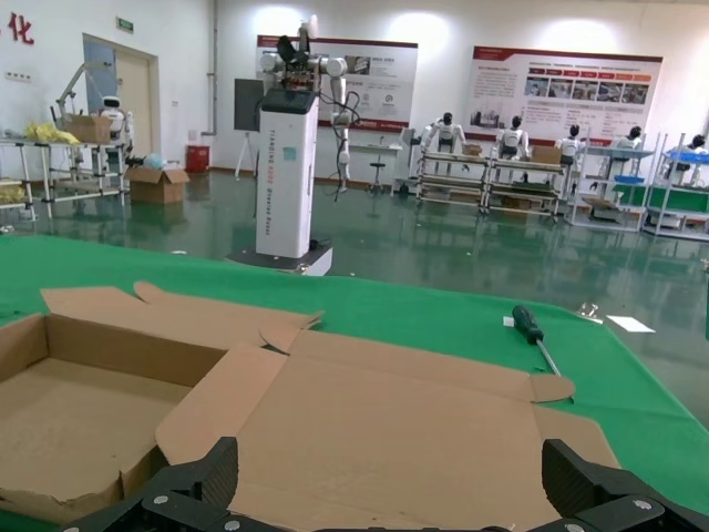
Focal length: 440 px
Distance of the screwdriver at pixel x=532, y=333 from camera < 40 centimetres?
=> No
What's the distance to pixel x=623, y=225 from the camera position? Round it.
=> About 551 centimetres
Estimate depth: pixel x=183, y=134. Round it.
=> About 655 centimetres
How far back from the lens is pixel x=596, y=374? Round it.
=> About 56 centimetres
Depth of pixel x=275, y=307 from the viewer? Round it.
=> About 67 centimetres
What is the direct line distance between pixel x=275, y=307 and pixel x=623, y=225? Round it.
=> About 603 centimetres
